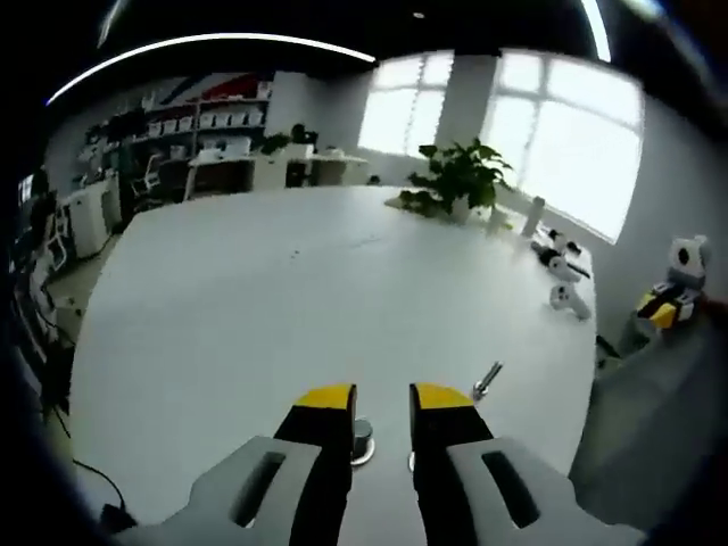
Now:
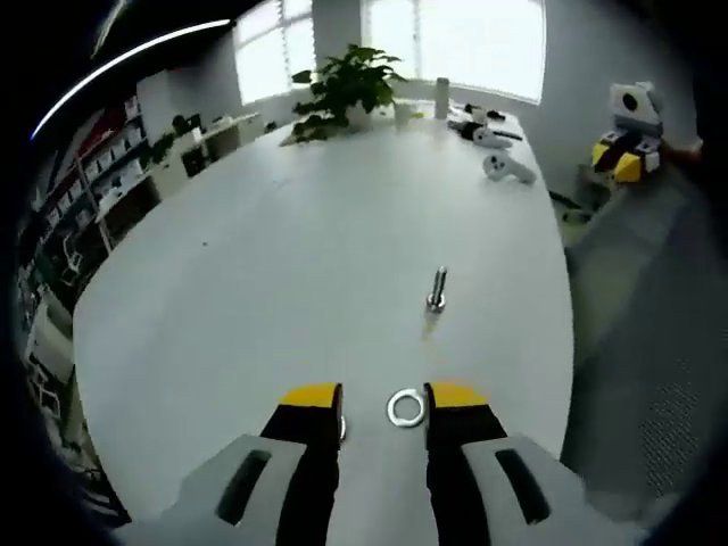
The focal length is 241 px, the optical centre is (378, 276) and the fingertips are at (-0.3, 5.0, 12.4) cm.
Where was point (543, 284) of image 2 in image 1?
[566, 405]
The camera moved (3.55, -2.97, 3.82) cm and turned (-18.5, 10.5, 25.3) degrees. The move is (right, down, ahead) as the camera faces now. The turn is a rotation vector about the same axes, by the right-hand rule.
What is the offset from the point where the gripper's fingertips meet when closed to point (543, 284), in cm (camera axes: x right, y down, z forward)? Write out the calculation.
Match in image 1: (566, 405)
Lens distortion: too large to triangulate
Estimated depth ~ 26.1 cm
Right of the camera ~ 21.4 cm
Down from the camera ~ 1.0 cm
From the fingertips = (right, down, depth) - fingertips = (21.4, 1.0, 26.1) - (-0.3, 5.0, 12.4) = (21.7, -4.0, 13.7) cm
If I closed now, would that point be between the fingertips? no
